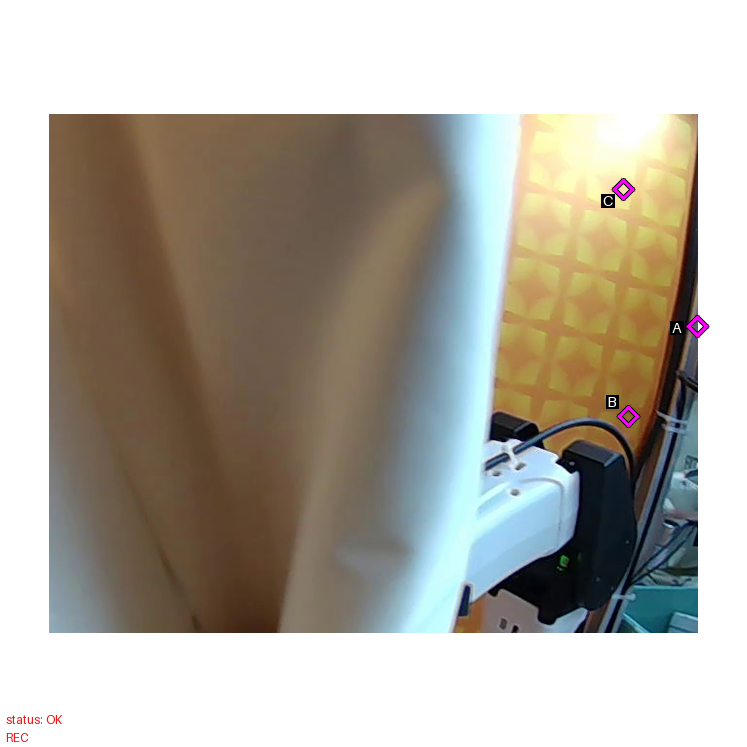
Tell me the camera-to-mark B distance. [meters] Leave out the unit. 0.73
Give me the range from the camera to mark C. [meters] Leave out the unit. 0.69
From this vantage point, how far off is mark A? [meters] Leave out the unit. 0.69
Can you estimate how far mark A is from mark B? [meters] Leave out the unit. 0.13
